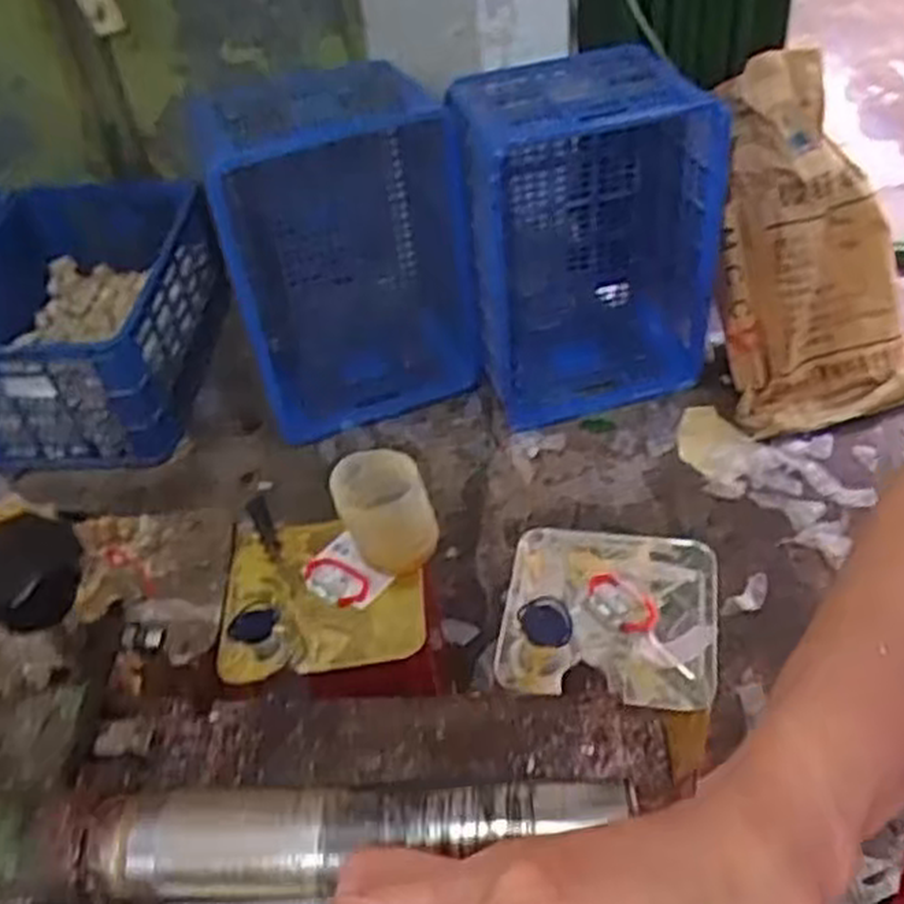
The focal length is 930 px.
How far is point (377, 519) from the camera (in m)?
1.077
